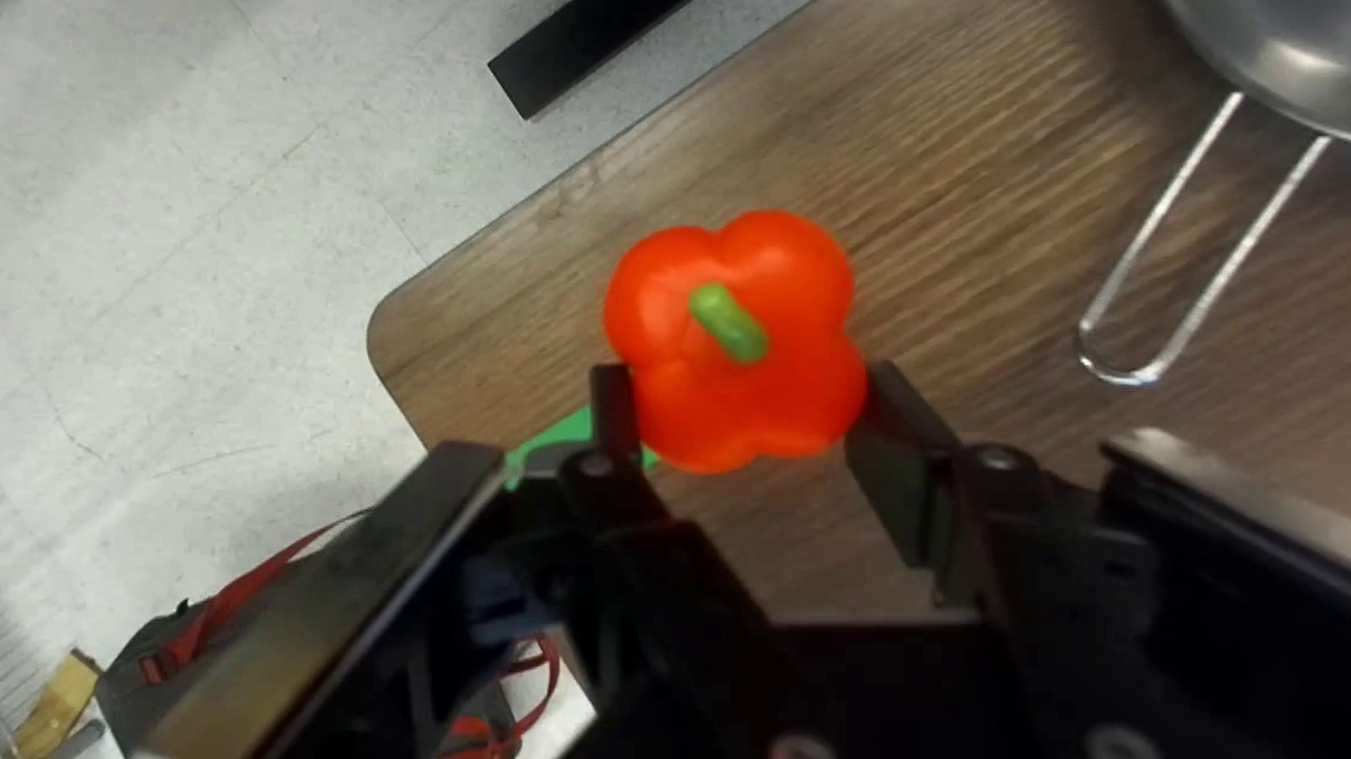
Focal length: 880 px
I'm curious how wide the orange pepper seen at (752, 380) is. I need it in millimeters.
roughly 40 millimeters
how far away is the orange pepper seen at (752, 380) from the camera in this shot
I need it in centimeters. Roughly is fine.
Its depth is about 15 centimeters.
